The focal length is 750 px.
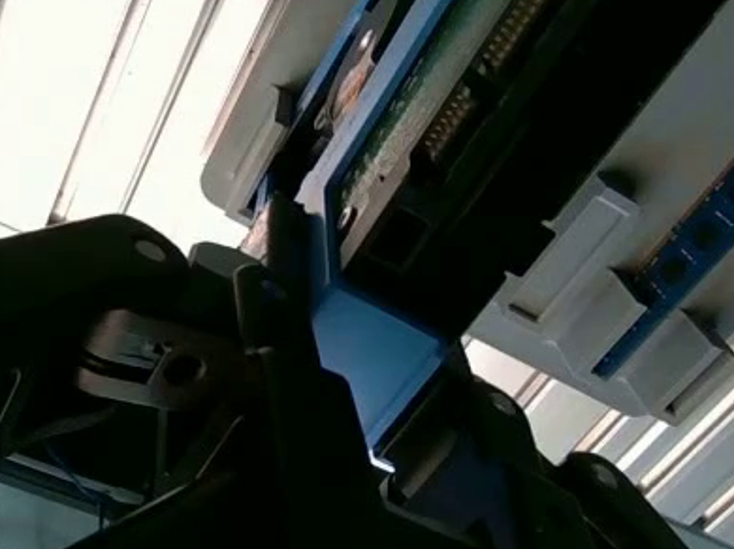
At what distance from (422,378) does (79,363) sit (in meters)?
0.051

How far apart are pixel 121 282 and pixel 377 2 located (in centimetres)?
13.9

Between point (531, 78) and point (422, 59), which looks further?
point (422, 59)

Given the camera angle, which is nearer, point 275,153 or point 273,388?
point 273,388

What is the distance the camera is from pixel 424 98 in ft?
0.391

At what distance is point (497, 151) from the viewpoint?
10.3cm

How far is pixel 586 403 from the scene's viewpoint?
32.1 cm

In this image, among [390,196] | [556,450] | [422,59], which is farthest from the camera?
[556,450]

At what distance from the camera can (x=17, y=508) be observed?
3.999ft

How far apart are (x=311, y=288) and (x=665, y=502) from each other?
293mm

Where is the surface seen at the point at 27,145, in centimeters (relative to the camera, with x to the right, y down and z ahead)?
(-11.9, -4.5, 25.2)

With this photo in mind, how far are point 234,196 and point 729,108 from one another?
0.535 ft

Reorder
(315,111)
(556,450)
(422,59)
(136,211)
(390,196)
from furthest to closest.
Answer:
1. (556,450)
2. (136,211)
3. (315,111)
4. (422,59)
5. (390,196)

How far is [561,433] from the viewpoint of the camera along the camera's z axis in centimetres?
32.7

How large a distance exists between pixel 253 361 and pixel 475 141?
0.137ft

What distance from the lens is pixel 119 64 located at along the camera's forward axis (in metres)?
0.243

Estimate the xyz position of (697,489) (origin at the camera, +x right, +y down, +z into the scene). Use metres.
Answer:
(0.149, 0.098, 0.348)

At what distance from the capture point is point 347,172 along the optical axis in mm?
143

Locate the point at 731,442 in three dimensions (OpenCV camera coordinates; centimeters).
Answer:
(15.8, 7.4, 33.7)

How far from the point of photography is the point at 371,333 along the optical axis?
113mm

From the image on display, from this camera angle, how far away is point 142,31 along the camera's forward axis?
0.239 metres

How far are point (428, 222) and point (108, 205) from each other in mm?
189

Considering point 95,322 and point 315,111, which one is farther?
point 315,111
